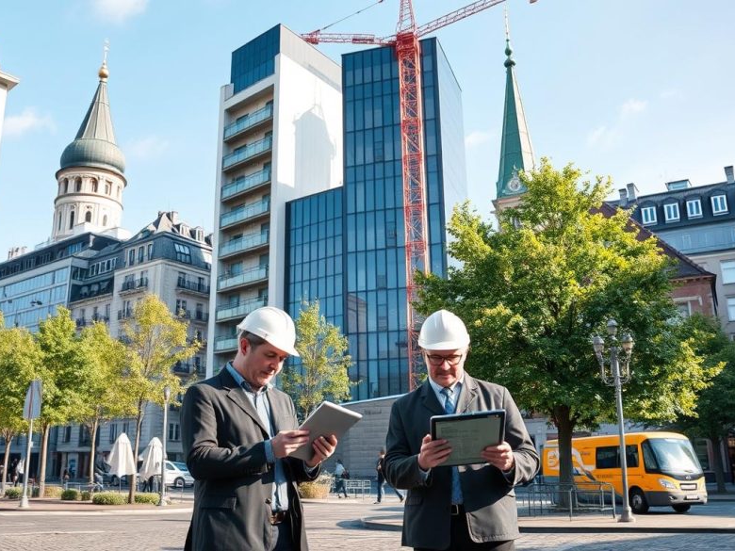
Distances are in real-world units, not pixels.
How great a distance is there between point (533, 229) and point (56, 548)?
17.1 meters

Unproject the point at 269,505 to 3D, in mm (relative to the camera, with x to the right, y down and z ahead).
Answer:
(-506, 1180, 3555)

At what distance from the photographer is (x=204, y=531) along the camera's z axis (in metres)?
3.38

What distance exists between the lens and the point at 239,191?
64.8 meters

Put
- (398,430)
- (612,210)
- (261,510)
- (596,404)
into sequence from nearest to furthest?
1. (261,510)
2. (398,430)
3. (596,404)
4. (612,210)

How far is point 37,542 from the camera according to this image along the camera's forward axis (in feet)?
39.1

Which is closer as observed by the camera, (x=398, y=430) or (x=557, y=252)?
(x=398, y=430)

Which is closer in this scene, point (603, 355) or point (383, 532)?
point (383, 532)

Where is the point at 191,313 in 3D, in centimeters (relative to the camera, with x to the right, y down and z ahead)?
(-1754, 376, 6878)

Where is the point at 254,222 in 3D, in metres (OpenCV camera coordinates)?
(-10.51, -4.92, 64.53)

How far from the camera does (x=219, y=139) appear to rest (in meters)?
68.7

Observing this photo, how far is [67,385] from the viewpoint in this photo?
93.6ft

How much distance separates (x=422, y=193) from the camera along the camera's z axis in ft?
195

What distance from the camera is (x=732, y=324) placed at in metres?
53.4

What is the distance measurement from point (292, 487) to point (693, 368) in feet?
64.2

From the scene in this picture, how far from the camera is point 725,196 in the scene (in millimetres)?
57221

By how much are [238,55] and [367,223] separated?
955 inches

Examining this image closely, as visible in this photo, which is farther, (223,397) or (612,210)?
(612,210)

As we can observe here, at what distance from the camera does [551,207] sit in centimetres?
2266

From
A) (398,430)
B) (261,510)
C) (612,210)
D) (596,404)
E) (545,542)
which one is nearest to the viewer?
(261,510)

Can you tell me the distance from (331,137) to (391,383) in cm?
2724

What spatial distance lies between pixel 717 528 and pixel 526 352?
7.23m

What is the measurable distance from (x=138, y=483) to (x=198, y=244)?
123ft
